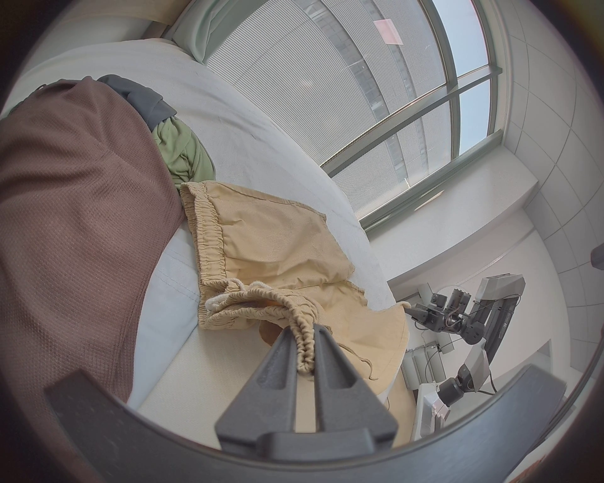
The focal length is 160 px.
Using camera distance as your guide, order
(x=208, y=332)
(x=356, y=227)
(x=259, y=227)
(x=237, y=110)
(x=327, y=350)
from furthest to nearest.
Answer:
1. (x=356, y=227)
2. (x=237, y=110)
3. (x=259, y=227)
4. (x=208, y=332)
5. (x=327, y=350)

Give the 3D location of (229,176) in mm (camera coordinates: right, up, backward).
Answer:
(-134, 122, -276)

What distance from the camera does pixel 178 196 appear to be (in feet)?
0.507

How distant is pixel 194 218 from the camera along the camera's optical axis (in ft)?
0.551

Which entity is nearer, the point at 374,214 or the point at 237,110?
the point at 237,110

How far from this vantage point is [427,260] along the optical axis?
5.566ft

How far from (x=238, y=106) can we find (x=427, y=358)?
3.048 m

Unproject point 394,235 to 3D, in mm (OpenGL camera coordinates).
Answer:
(1242, 89, -2016)

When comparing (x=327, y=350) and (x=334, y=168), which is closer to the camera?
(x=327, y=350)

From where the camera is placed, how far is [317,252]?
357 millimetres

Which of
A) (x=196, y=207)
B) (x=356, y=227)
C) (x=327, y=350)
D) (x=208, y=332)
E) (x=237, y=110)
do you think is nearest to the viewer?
(x=327, y=350)

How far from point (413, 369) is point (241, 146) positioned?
2.896 meters

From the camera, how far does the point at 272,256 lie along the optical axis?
0.229 metres

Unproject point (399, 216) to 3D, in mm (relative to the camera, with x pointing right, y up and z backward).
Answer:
(1332, 343, -2002)

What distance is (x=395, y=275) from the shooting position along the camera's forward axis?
1.912 m

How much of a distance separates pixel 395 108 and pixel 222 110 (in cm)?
150.4

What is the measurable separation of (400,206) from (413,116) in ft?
3.757

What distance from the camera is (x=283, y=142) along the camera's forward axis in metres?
0.762

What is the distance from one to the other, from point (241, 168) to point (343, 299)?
392 mm

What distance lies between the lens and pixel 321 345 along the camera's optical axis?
0.223 feet

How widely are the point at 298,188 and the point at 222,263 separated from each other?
1.427 ft

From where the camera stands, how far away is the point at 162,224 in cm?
12.8

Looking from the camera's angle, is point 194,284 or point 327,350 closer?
point 327,350
